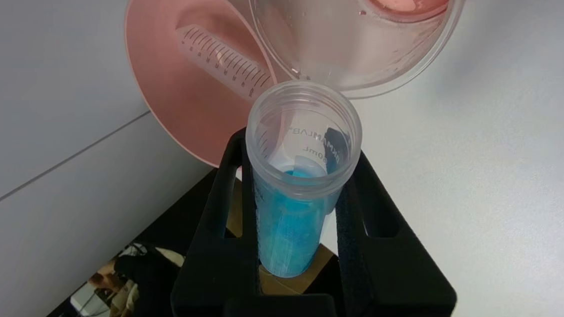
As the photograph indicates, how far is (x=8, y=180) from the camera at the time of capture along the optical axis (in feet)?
1.001

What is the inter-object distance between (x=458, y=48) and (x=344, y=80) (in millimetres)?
81

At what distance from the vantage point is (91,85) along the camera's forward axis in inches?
12.84

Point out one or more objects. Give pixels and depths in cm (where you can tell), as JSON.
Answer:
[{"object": "clear graduated tube", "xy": [223, 62]}, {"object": "container", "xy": [358, 46], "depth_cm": 23.4}]

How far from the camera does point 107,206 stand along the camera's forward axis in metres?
0.500

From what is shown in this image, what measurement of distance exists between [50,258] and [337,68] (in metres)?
0.477

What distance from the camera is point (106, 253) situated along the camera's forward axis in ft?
1.984

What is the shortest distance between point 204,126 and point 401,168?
176mm

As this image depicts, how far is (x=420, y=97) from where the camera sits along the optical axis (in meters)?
0.232

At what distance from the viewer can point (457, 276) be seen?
1.016 feet

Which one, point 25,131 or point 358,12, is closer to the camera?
point 358,12

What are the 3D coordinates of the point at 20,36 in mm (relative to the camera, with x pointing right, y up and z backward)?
(-203, 94, -235)

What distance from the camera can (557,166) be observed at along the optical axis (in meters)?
0.211

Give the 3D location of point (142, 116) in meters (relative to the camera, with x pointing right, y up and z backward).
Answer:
(-0.194, 0.058, -0.437)

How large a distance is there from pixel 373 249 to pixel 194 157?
0.666 m

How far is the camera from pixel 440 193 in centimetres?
26.9

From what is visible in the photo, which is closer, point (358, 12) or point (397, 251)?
point (397, 251)

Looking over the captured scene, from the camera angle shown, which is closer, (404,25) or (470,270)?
(404,25)
